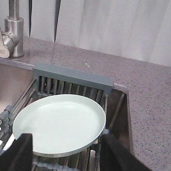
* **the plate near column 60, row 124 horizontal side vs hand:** left
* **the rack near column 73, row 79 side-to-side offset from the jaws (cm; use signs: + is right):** 1.5
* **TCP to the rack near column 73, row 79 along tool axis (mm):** 381
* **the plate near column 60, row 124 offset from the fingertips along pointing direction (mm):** 286
